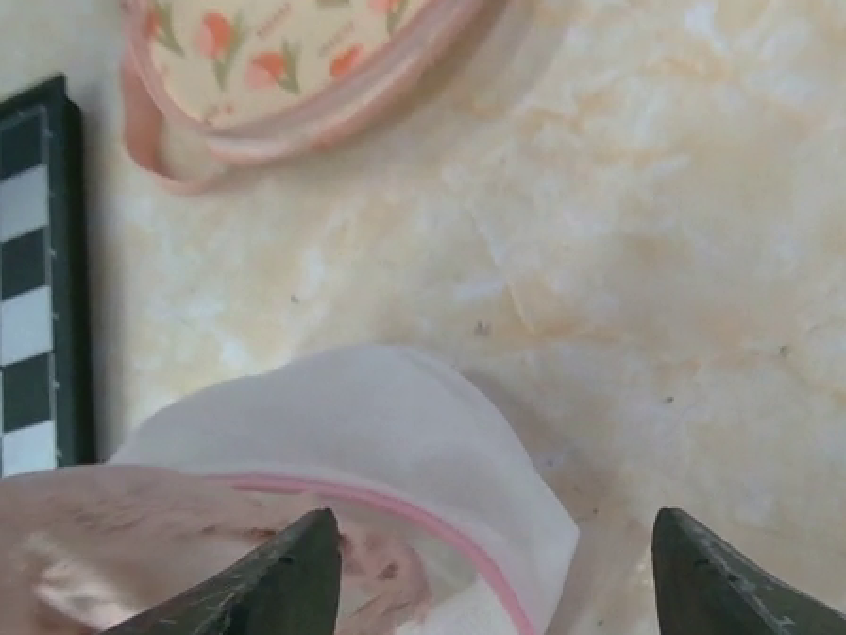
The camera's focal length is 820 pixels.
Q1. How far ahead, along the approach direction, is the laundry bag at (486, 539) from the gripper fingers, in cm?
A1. About 5.7 cm along the axis.

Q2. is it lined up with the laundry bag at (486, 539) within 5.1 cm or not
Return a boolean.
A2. false

